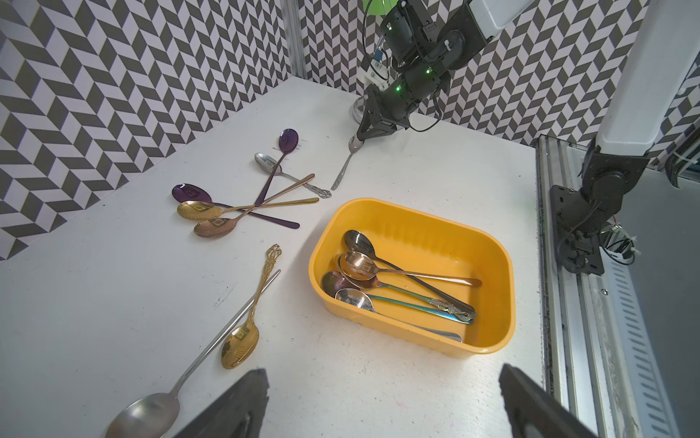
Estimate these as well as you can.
Checking the gold spoon seen at [241, 341] against the silver spoon seen at [147, 418], the one nearer my gripper is the gold spoon.
